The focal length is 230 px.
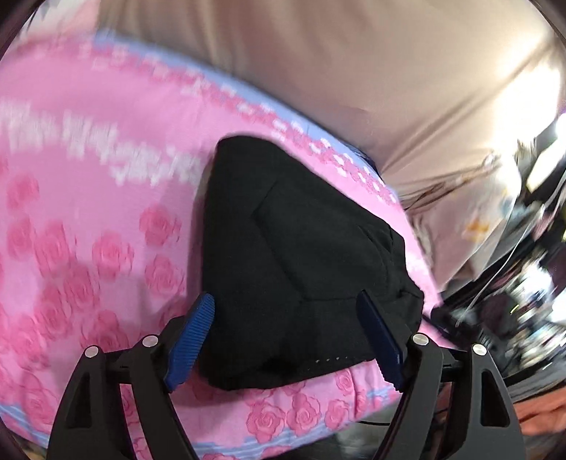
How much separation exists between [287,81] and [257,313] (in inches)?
21.12

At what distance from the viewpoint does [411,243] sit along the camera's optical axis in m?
0.64

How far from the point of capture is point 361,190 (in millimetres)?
574

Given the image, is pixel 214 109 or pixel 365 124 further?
pixel 365 124

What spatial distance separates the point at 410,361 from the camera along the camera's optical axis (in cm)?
6.2

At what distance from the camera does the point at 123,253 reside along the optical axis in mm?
140

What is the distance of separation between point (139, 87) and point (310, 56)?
36.1 centimetres

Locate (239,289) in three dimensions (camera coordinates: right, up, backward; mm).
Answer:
(-27, -36, -135)

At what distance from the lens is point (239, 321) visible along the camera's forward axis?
123 mm

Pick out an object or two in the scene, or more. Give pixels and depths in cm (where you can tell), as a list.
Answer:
- black pants (296, 253): 16.9 cm
- pink rose-patterned bed cover (83, 228)

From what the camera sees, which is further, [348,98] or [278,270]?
[348,98]

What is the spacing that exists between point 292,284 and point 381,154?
2.360ft

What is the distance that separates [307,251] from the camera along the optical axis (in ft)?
0.58

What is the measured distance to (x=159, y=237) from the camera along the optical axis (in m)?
0.17

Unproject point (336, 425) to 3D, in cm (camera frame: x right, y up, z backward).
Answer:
(5.1, -18.7, -15.1)

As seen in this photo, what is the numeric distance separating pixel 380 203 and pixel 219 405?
2.136ft

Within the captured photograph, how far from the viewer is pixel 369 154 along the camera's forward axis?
2.424 feet

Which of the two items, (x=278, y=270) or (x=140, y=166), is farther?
(x=140, y=166)
